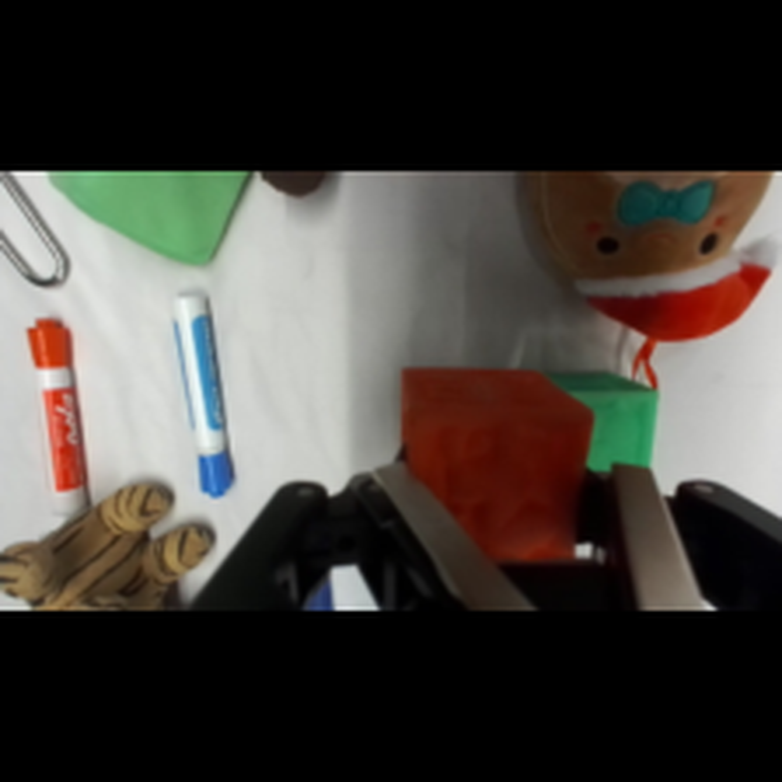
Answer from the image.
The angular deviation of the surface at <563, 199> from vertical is 32 degrees.
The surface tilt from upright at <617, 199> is 54 degrees.
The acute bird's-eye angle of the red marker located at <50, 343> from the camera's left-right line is 88 degrees.
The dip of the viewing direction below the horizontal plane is 79 degrees.
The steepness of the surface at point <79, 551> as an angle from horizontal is 70 degrees.
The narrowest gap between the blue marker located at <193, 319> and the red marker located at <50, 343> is 7.2 centimeters.
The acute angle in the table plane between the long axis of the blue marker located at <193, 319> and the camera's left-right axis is 87 degrees.
